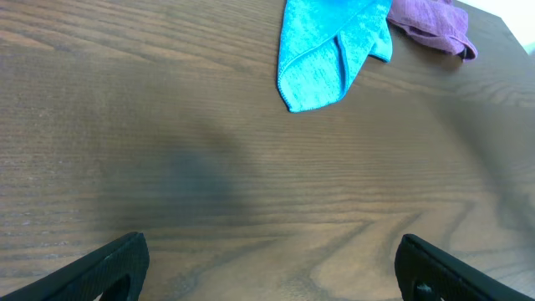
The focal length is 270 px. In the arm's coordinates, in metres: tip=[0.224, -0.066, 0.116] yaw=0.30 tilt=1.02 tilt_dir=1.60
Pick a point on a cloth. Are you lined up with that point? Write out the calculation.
Cloth: pixel (335, 29)
Spot straight below the gripper: (197, 274)
Gap right in the image ≈ 0.149 m
Gap up in the image ≈ 0.327 m
Image right, in the arm's axes = (cos(yaw), sin(yaw)) = (cos(0.30), sin(0.30)) = (0.955, 0.296)
Image up, in the arm's axes = (-sin(yaw), cos(yaw)) = (-0.296, 0.955)
Move = gap right × image right + gap up × image up = 0.149 × (0.955, 0.296) + 0.327 × (-0.296, 0.955) = (0.046, 0.356) m
Target = tip + move = (0.224, -0.066) + (0.046, 0.356) = (0.270, 0.290) m
Distance to move = √(0.046² + 0.356²) = 0.359 m
Lined up (within 0.02 m)? 0.359 ≥ 0.02, so no
